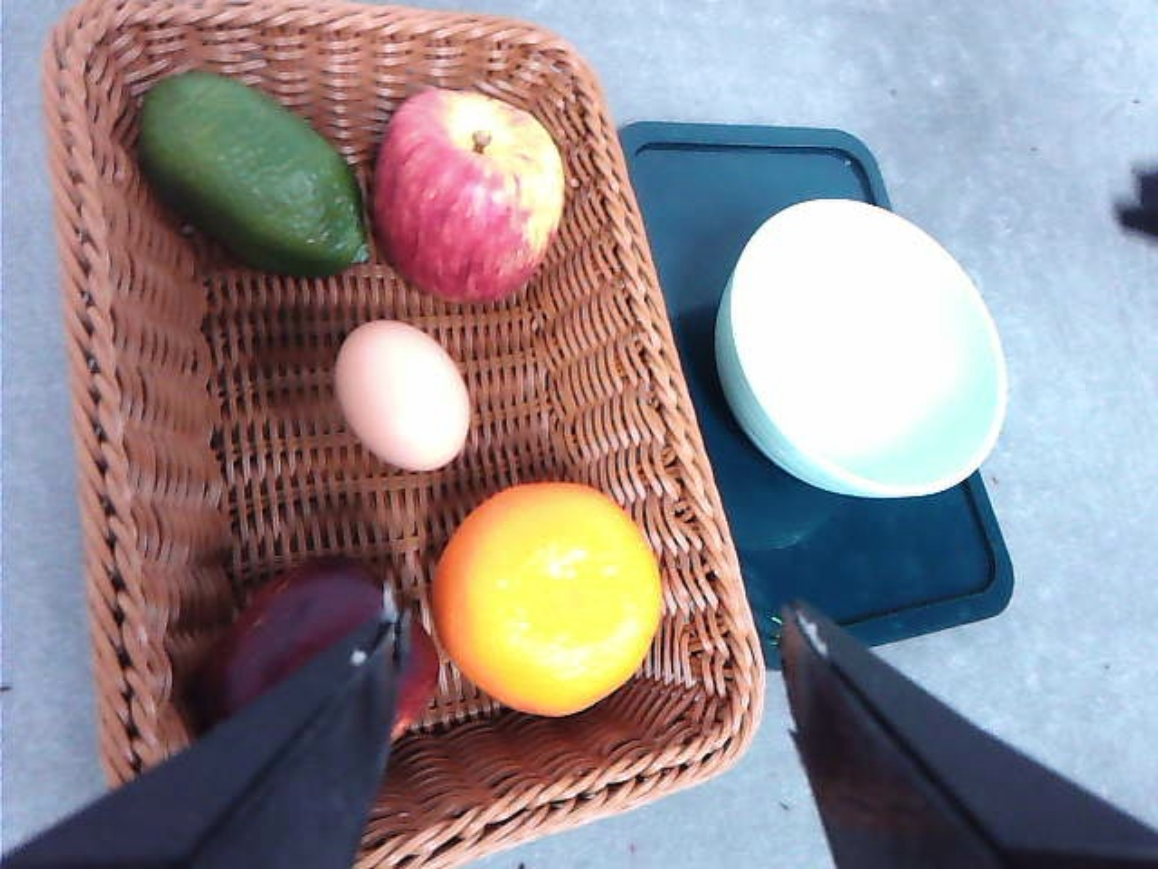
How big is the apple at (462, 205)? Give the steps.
Real span: about 7.6 cm
Opposite edges: (433, 293), (497, 100)
Span in the image = sqrt((497 - 433)^2 + (293 - 100)^2) = 203 px
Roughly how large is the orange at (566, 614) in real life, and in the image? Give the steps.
Real span: about 7.5 cm
Opposite edges: (468, 516), (629, 677)
Span in the image = sqrt((629 - 468)^2 + (677 - 516)^2) = 228 px
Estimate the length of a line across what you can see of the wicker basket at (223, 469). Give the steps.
Real span: about 19.6 cm
Opposite edges: (79, 449), (686, 396)
Span in the image = sqrt((686 - 79)^2 + (449 - 396)^2) = 609 px
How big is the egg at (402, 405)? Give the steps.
Real span: about 5.3 cm
Opposite edges: (402, 323), (402, 467)
Span in the image = 467 - 323 = 144 px
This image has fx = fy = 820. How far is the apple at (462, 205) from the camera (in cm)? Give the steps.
Distance from the camera = focal length * real span / span in the image = 820 * 7.6 / 203 = 30.7 cm
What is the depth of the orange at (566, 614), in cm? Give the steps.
Distance from the camera = focal length * real span / span in the image = 820 * 7.5 / 228 = 27.0 cm
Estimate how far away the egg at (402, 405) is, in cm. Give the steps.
Distance from the camera = focal length * real span / span in the image = 820 * 5.3 / 144 = 30.2 cm
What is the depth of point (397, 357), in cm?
28.8
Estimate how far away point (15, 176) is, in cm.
31.1
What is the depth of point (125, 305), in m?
0.260
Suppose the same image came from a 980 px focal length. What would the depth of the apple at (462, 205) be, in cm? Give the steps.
Distance from the camera = focal length * real span / span in the image = 980 * 7.6 / 203 = 36.7 cm
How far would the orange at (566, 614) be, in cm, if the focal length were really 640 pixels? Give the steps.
Distance from the camera = focal length * real span / span in the image = 640 * 7.5 / 228 = 21.1 cm
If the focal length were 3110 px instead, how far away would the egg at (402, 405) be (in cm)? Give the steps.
Distance from the camera = focal length * real span / span in the image = 3110 * 5.3 / 144 = 114.5 cm
